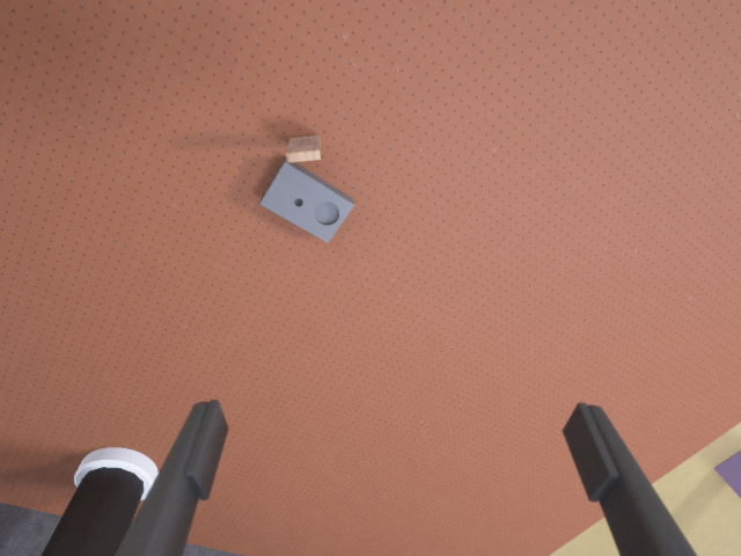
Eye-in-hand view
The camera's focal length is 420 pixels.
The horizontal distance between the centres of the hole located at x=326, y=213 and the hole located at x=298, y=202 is 26 mm.
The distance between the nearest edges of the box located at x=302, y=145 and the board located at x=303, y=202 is 9 mm.
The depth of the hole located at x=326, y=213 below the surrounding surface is 5 mm.
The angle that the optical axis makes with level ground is 59 degrees.
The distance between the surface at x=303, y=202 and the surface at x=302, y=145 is 53 mm.
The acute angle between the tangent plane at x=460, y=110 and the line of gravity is 90 degrees.
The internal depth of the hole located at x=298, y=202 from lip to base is 7 mm.
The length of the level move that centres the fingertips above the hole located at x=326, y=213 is 44 mm.
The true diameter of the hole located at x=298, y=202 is 7 mm.
